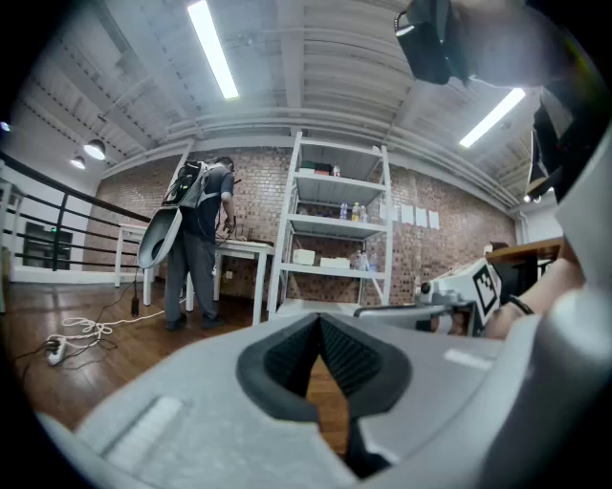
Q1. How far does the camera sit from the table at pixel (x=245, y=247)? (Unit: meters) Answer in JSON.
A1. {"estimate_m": 1.12}

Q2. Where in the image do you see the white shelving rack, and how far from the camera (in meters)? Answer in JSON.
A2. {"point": [335, 223], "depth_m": 1.13}

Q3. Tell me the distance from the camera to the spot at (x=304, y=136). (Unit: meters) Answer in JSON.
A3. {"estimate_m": 2.03}

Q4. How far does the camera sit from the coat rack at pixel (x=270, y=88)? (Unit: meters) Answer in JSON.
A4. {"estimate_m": null}

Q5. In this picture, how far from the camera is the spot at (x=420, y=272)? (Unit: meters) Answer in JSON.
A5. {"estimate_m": 1.66}

